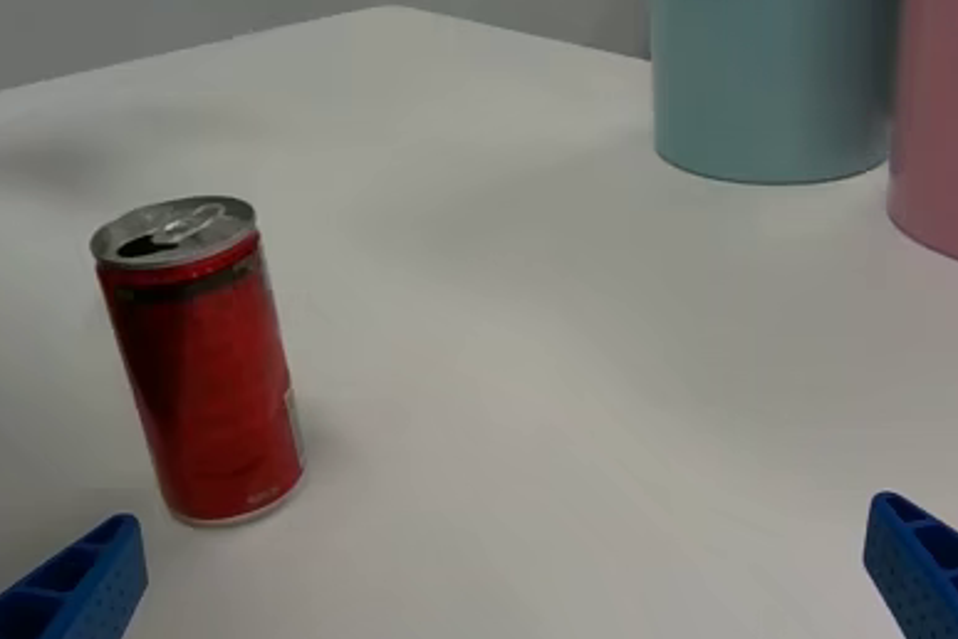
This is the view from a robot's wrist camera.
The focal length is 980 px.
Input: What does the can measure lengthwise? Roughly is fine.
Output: Roughly 0.11 metres.
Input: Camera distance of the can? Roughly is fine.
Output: Roughly 0.30 metres.
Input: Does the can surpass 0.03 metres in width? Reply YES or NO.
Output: YES.
